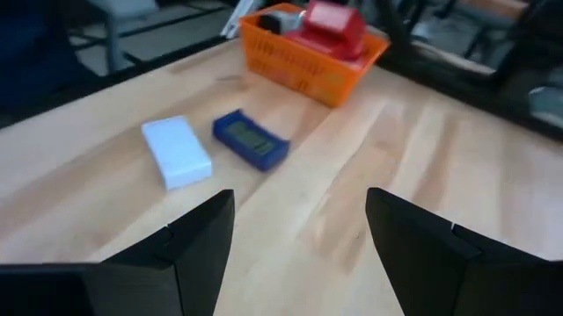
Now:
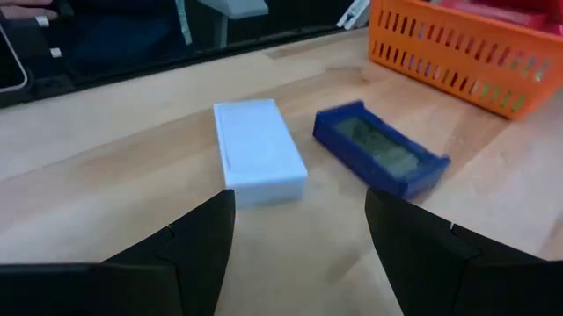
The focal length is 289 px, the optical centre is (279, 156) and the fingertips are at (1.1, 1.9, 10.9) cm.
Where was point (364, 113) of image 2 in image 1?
[242, 118]
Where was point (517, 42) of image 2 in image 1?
[327, 65]
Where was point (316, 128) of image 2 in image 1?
[214, 131]
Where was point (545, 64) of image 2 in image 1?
[341, 78]
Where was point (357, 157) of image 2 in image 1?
[240, 146]
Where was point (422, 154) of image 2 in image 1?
[276, 140]
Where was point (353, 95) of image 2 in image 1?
[236, 100]
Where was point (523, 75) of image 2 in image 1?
[333, 83]
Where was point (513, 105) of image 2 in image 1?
[332, 100]
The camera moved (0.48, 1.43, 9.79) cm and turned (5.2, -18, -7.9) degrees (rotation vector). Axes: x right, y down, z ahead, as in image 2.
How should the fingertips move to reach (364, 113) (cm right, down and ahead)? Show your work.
Match in image 1: (242, 118)
Lens distortion: small
Without the rotation = (242, 118) rotated by (-5.2, 18, 7.9) degrees = (337, 146)
Shift in y = 146 - 113 = 33 px
Pixels from centre = 146 - 156 = -10 px
Depth = (focal length * move down - pixels from centre * move ahead) / shift = (289 * 1.43 - (-10) * 9.79) / 33 = (413.27 - (-97.9)) / 33 = 511.17 / 33 = 15.5 cm
Right of the camera = (x - centre x) * depth / focal length = (364 - 279) * 15.5 / 289 = 4.6 cm
Down from the camera = (y - centre y) * depth / focal length = (113 - 156) * 15.5 / 289 = -2.3 cm
Offset = (right, down, depth) - fingertips = (4.6, -2.3, 15.5) - (1.1, 1.9, 10.9) = (3.5, -4.2, 4.6) cm
Between the fingers? no
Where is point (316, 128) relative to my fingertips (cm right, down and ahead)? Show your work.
Match in image 1: (214, 131)
Lens distortion: small
Without the rotation = (214, 131) rotated by (-5.2, 18, 7.9) degrees = (308, 155)
Shift in y = 155 - 128 = 27 px
Pixels from centre = 155 - 156 = -1 px
Depth = (focal length * move down - pixels from centre * move ahead) / shift = (289 * 1.43 - (-1) * 9.79) / 27 = (413.27 - (-9.79)) / 27 = 423.06 / 27 = 15.7 cm
Right of the camera = (x - centre x) * depth / focal length = (316 - 279) * 15.7 / 289 = 2.0 cm
Down from the camera = (y - centre y) * depth / focal length = (128 - 156) * 15.7 / 289 = -1.5 cm
Offset = (right, down, depth) - fingertips = (2.0, -1.5, 15.7) - (1.1, 1.9, 10.9) = (0.9, -3.4, 4.8) cm
Between the fingers? no
